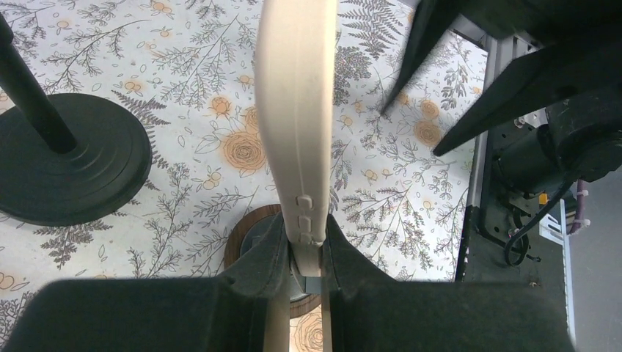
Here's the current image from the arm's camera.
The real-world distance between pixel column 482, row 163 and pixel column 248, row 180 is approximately 11.1 inches.
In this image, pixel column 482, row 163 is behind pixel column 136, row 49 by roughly 2.6 inches.
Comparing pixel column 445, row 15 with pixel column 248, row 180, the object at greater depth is pixel column 248, row 180.
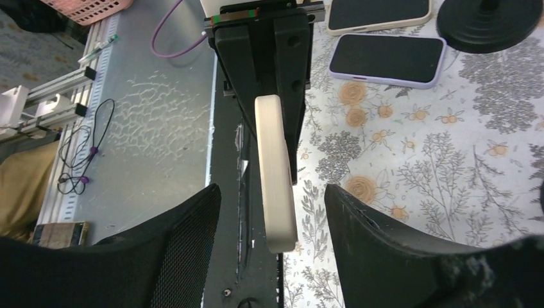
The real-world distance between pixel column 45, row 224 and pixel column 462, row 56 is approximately 32.3 inches.
